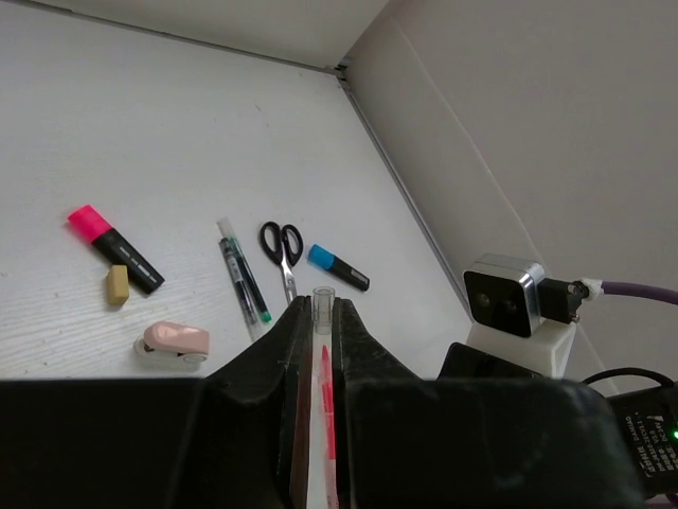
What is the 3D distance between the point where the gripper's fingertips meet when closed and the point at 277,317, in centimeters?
36.4

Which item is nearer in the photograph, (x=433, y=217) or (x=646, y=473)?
(x=646, y=473)

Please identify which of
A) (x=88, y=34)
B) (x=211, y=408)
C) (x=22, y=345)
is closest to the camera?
(x=211, y=408)

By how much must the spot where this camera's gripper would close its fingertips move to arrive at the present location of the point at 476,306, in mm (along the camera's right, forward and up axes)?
(88, 105, -12)

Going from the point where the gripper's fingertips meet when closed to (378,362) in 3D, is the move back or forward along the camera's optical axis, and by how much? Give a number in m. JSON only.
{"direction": "back", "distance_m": 0.063}

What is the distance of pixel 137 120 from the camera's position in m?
0.50

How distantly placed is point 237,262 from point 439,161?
51.2 centimetres

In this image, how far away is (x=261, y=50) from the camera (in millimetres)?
747

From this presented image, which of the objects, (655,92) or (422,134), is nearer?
(655,92)

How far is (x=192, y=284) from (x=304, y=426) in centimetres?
38.9

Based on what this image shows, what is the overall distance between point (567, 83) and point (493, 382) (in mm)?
783

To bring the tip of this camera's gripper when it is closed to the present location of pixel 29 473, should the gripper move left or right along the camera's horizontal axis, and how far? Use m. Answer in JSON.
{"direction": "left", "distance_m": 0.017}

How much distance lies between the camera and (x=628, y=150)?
0.63 meters

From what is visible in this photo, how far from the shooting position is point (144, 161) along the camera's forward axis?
483mm

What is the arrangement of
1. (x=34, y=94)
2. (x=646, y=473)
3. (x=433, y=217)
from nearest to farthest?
1. (x=646, y=473)
2. (x=34, y=94)
3. (x=433, y=217)

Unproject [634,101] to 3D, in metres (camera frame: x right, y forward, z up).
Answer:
(0.438, 0.614, 0.238)

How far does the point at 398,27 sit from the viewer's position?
84.1 cm

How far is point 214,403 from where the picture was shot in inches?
1.57

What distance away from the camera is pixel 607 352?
706 mm

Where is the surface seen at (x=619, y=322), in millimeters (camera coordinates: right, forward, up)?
(463, 686, -104)

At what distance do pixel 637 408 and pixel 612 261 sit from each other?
519 millimetres

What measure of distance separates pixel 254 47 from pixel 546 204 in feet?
1.92

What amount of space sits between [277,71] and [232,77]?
0.386 feet

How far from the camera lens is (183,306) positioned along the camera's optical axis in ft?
1.42

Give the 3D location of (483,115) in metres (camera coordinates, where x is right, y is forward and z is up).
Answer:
(0.262, 0.763, 0.269)

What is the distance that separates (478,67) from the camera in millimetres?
753

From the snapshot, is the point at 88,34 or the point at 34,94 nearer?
the point at 34,94
